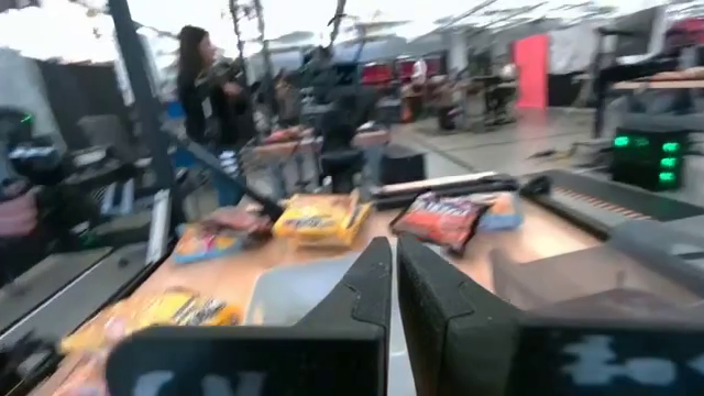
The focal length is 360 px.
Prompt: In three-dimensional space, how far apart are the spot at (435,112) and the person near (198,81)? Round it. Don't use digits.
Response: thirteen feet

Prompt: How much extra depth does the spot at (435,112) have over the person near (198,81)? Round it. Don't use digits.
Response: eleven feet

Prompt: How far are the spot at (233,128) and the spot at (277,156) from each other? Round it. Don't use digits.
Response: one foot

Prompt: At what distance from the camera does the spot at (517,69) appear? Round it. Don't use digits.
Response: seventeen feet

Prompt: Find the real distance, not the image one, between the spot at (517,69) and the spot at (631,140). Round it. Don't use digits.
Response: eight feet

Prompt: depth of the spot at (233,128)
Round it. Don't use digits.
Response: seven feet

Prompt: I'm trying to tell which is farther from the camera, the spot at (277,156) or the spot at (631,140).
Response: the spot at (631,140)

